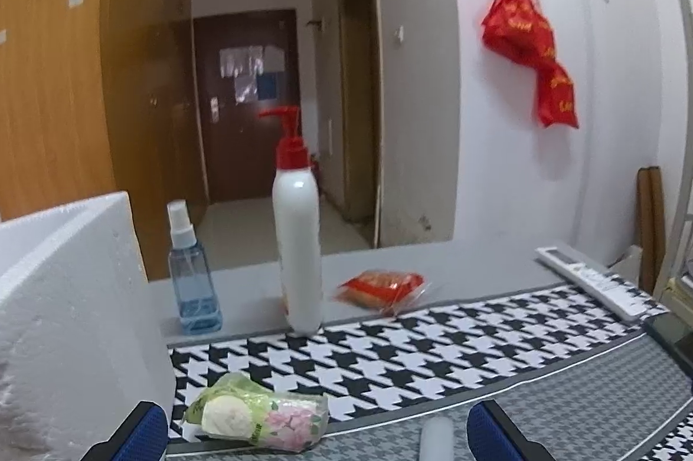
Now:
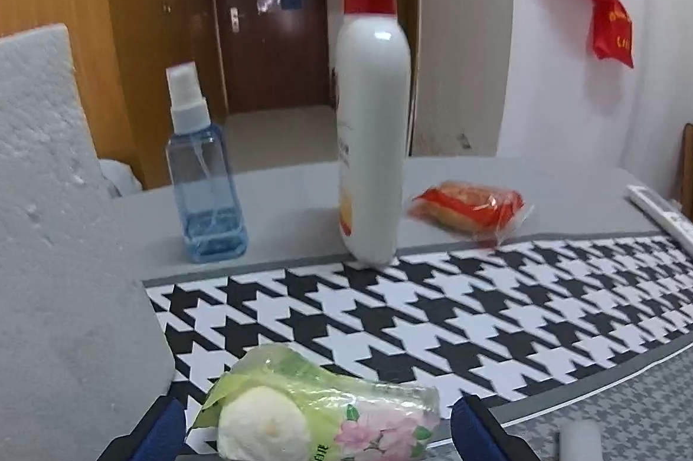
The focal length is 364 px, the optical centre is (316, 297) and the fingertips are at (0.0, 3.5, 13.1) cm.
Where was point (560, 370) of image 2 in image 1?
[431, 391]
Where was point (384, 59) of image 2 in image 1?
[299, 201]
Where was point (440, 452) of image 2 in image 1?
[336, 438]
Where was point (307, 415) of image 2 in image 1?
[250, 407]
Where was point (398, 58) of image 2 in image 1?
[308, 199]
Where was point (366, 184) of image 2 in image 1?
[295, 283]
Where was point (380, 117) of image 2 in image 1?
[299, 241]
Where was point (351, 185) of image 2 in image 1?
[286, 283]
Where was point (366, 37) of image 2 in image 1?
[288, 186]
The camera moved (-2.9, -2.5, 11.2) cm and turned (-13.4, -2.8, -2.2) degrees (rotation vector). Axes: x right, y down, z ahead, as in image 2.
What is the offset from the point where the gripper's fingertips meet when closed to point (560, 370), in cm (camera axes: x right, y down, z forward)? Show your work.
In image 1: (431, 391)
Lens distortion: too large to triangulate
Estimated depth ≈ 15.8 cm
Right of the camera ≈ 12.9 cm
Down from the camera ≈ 3.9 cm
From the fingertips = (right, down, depth) − fingertips = (12.9, 3.9, 15.8) − (0.0, 3.5, 13.1) = (12.9, 0.4, 2.7) cm
Would closing now pinch that exact spot? no
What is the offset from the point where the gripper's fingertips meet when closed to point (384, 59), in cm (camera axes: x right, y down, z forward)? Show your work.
In image 1: (299, 201)
Lens distortion: too large to triangulate
Estimated depth ≈ 14.5 cm
Right of the camera ≈ 3.3 cm
Down from the camera ≈ -11.4 cm
From the fingertips = (right, down, depth) − fingertips = (3.3, -11.4, 14.5) − (0.0, 3.5, 13.1) = (3.3, -14.9, 1.4) cm
Would closing now pinch that exact spot? no
